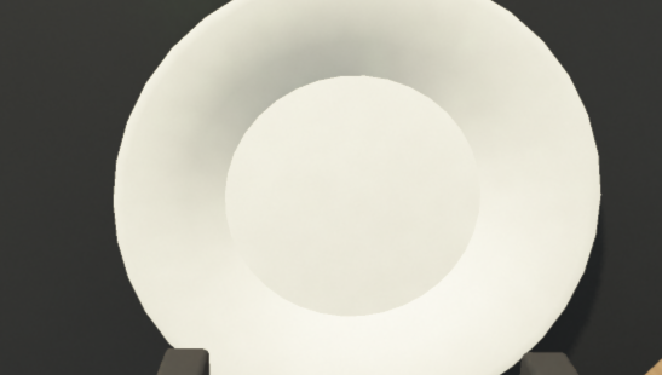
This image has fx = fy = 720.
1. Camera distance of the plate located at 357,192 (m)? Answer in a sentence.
The depth of the plate located at 357,192 is 0.230 meters.
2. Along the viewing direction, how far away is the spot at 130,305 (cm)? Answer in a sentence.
The camera is separated from the spot at 130,305 by 24.4 centimeters.
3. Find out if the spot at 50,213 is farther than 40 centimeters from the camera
nope
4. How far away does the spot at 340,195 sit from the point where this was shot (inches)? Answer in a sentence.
From where the picture was taken, the spot at 340,195 is about 9.0 inches away.
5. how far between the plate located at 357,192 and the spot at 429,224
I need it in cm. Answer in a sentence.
The Euclidean distance from the plate located at 357,192 to the spot at 429,224 measures 2.5 centimeters.
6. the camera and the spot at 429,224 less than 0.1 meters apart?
nope
